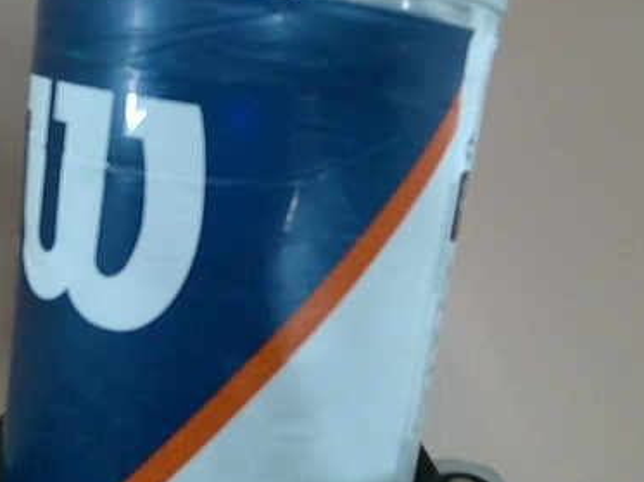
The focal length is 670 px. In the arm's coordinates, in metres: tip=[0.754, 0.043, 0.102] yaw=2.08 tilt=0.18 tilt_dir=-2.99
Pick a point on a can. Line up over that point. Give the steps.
Can: at (246, 275)
Going straight down, the gripper lands at: (205, 415)
Gap right in the image ≈ 0.005 m
Gap up in the image ≈ 0.042 m
Image right, in the arm's axes = (cos(yaw), sin(yaw)) = (cos(2.08), sin(2.08)) = (-0.487, 0.873)
Image up, in the arm's axes = (-sin(yaw), cos(yaw)) = (-0.873, -0.487)
Move = gap right * image right + gap up * image up = 0.005 * (-0.487, 0.873) + 0.042 * (-0.873, -0.487) = (-0.039, -0.016) m
Target = tip + move = (0.754, 0.043) + (-0.039, -0.016) = (0.715, 0.027) m
Distance to move = sqrt((-0.039)^2 + (-0.016)^2) = 0.042 m
Lined up already (within 0.02 m)? 0.042 >= 0.02, so no
